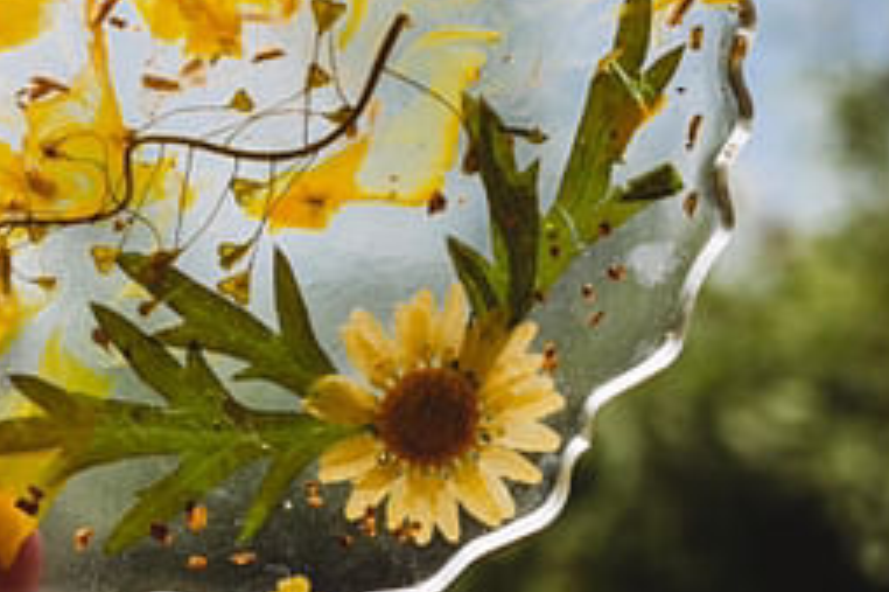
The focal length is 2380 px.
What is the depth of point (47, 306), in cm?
21.5
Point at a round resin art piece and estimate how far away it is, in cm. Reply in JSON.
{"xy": [190, 54], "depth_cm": 21.3}
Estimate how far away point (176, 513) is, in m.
0.218
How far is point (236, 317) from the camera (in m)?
0.217
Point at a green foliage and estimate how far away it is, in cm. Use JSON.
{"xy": [582, 176], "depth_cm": 21.6}
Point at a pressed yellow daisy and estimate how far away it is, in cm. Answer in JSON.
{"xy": [439, 415], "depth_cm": 21.6}
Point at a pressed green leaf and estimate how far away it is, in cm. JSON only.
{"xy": [180, 401], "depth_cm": 21.6}
